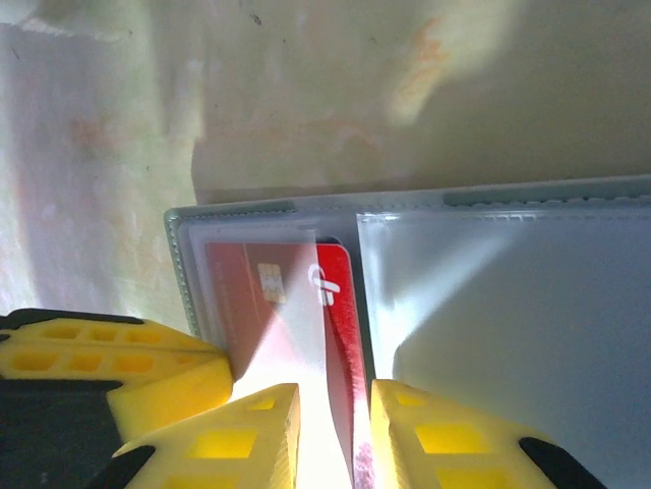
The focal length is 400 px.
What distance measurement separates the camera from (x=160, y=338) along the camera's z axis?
0.131 metres

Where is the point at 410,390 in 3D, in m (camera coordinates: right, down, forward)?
(0.017, 0.030, 0.083)

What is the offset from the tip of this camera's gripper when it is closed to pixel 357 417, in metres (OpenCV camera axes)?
(0.006, 0.008, 0.009)

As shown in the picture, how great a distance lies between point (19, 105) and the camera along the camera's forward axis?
22.8cm

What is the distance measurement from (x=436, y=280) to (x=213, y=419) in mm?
51

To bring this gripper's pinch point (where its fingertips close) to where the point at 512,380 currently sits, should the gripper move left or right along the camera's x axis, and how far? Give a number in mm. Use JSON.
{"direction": "right", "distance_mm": 35}

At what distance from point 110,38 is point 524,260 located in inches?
6.46

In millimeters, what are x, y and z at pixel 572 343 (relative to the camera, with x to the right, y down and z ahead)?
(43, 17, 69)

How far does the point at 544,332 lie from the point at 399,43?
0.207 ft

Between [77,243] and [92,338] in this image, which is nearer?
[92,338]

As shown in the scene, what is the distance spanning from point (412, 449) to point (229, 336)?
0.267 feet

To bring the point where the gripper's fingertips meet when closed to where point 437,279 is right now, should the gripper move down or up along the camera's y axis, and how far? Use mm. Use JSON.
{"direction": "up", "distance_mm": 29}

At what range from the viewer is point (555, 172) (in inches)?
2.71

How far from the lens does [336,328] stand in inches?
3.85

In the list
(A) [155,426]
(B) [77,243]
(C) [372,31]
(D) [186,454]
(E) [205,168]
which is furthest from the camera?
(B) [77,243]

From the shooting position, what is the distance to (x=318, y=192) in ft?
0.338

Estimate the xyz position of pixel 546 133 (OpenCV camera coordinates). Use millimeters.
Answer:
(38, -19, 68)

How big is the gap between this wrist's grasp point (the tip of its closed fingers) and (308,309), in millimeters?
23

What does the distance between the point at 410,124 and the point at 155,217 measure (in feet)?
0.384

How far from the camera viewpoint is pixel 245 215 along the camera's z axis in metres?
0.118

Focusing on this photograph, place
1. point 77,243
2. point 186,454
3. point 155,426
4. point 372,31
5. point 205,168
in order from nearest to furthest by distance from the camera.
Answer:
1. point 186,454
2. point 372,31
3. point 155,426
4. point 205,168
5. point 77,243

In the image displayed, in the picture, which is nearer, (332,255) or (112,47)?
(332,255)

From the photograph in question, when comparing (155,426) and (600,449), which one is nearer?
(600,449)

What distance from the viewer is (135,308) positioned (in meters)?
0.193

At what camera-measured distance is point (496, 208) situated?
7.4 centimetres

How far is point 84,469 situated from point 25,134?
0.718 ft

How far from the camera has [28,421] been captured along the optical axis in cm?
9.1
